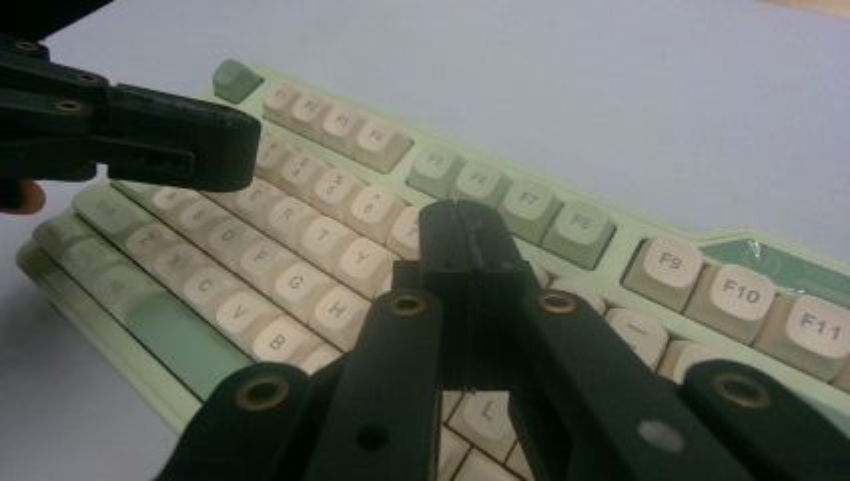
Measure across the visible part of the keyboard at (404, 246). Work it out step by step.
Physical size ≈ 28.9 cm
Edge pixels: (27, 244), (802, 249)
Apparent size = √((802 - 27)² + (249 - 244)²) = 775 px
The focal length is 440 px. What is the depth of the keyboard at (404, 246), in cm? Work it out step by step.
Depth = focal length × physical size / apparent size = 440 × 28.9 / 775 = 16.4 cm
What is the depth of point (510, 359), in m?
0.08
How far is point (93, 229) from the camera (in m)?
0.18
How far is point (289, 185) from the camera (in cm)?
17.3
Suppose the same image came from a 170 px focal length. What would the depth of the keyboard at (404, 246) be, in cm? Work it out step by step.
Depth = focal length × physical size / apparent size = 170 × 28.9 / 775 = 6.3 cm
